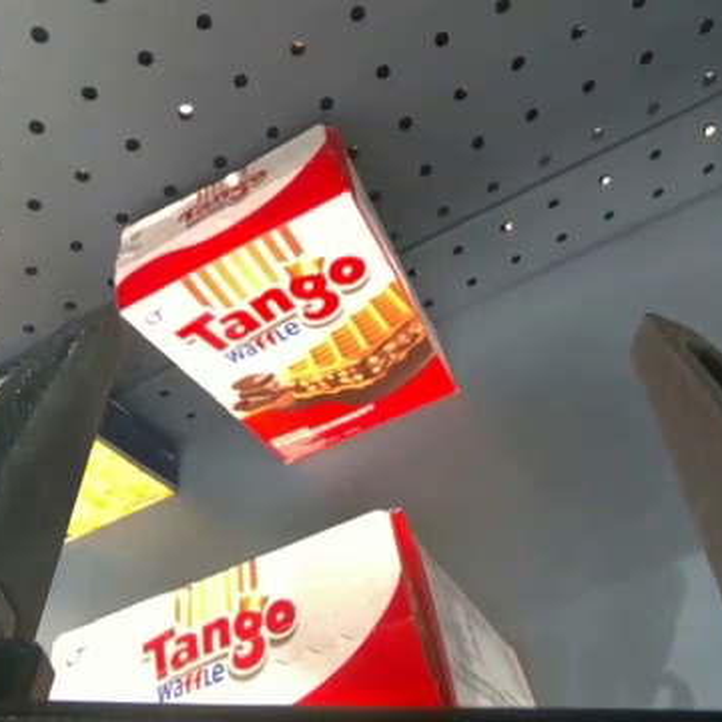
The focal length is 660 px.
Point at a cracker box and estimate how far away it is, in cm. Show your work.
Pixel: (259, 279)
Opposite edges: (172, 362), (394, 254)
Apparent span = √((394 − 172)² + (362 − 254)²) = 247 px
Physical span ≈ 10.0 cm
Distance from the camera = focal length × physical span ÷ apparent span = 660 × 10.0 ÷ 247 = 26.7 cm
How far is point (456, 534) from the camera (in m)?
0.28
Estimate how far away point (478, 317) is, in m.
0.35
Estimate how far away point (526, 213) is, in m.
0.32
